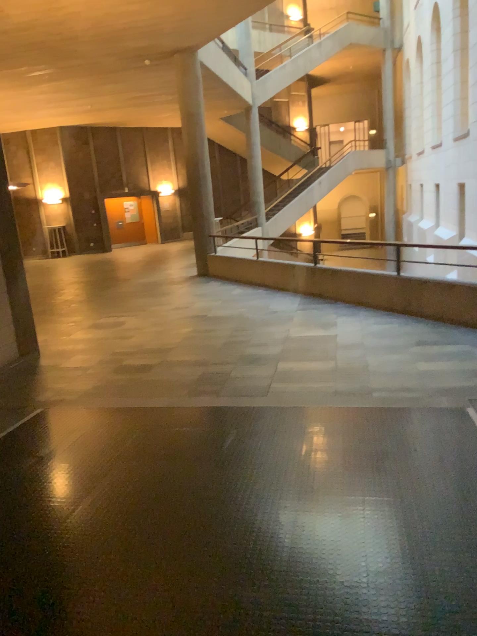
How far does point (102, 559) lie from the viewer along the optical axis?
8.04 feet

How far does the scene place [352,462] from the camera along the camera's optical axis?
10.6 feet

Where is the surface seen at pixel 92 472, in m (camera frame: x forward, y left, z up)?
(3.34, 0.93, -1.03)

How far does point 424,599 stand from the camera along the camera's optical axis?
2053 mm

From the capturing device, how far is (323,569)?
2.26 m

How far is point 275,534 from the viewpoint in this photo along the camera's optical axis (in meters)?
2.54

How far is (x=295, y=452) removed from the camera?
344 cm

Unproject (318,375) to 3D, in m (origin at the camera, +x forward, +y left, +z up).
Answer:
(4.95, -0.76, -0.61)

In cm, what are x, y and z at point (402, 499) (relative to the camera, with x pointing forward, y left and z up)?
(279, -88, -101)

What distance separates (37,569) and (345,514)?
1511 millimetres

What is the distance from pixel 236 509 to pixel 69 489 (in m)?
1.06

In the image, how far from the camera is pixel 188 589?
87.1 inches

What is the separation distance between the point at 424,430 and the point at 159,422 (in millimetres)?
1994

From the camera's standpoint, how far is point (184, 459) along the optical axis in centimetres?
343

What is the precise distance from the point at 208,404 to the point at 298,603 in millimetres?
2515

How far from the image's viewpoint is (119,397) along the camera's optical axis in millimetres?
4805
